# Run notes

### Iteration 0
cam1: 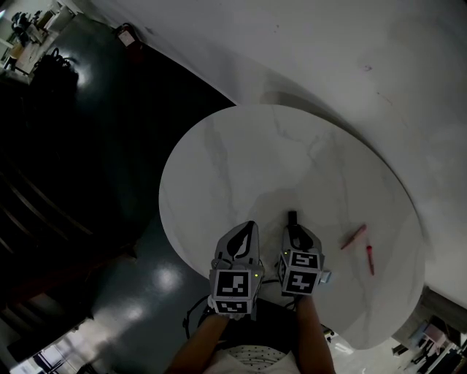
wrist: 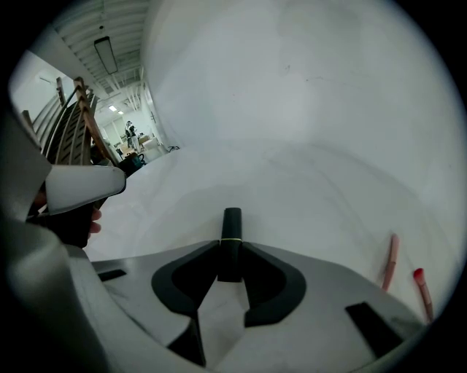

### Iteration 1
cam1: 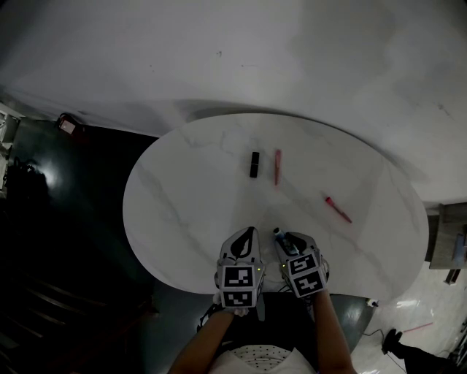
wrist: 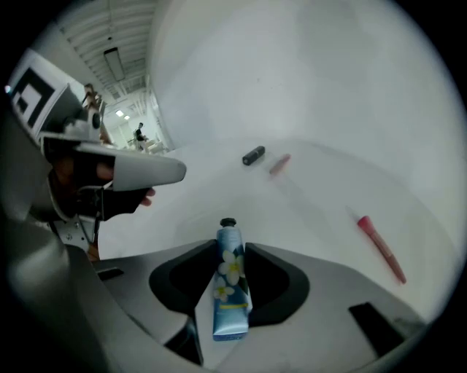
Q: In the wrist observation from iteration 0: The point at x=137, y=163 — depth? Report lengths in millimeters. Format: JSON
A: {"value_mm": 1619}
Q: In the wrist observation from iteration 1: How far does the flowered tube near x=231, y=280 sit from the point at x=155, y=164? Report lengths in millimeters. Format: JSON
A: {"value_mm": 123}
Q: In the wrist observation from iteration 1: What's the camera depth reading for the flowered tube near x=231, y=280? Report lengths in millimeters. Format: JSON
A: {"value_mm": 80}
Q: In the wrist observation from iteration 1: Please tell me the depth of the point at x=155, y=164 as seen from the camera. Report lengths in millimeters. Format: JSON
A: {"value_mm": 84}
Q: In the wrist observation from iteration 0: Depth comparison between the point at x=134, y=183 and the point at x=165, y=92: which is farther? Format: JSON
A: {"value": "point at x=165, y=92"}
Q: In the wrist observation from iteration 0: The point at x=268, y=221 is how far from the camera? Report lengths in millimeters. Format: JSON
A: {"value_mm": 121}
